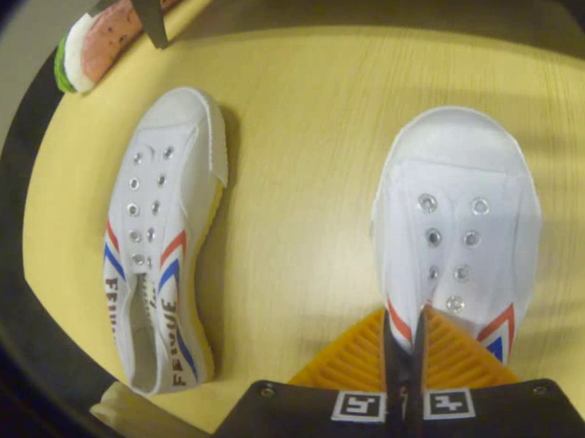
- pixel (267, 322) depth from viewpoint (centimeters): 17.5
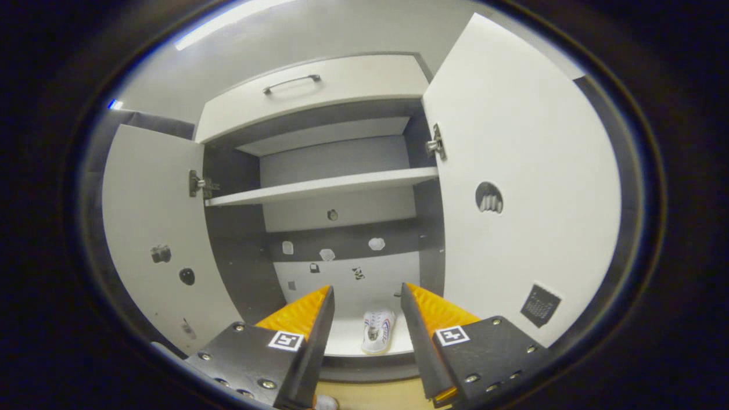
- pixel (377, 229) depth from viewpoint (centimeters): 55.7
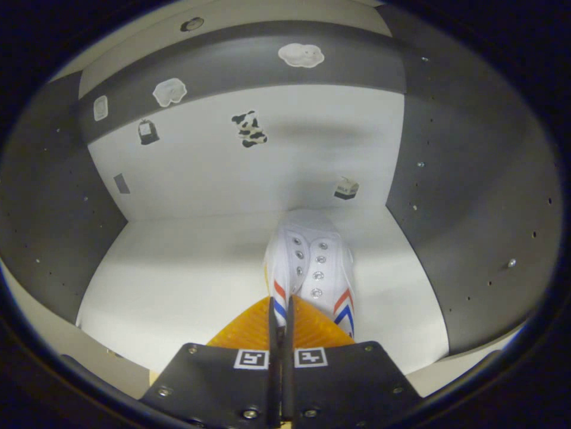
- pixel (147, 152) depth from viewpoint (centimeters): 20.4
